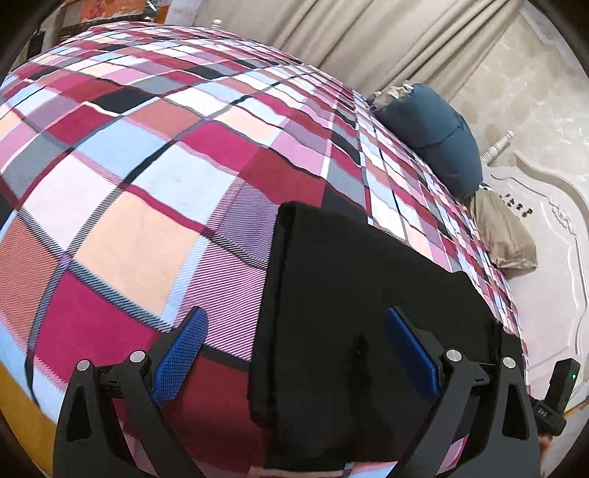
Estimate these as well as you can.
Point to the black pants, then give the depth in cm. Don't guess: give 'none' if it isn't shown.

column 353, row 301, 15 centimetres

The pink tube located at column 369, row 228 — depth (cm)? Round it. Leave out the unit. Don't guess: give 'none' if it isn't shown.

none

what depth is the spot at column 440, row 257 at
(in cm) Round it. Leave out the unit.

31

Locate the plaid bed and estimate the distance from the camera (cm). Don't guess: give 'none' if it isn't shown.

column 147, row 183, 12 centimetres

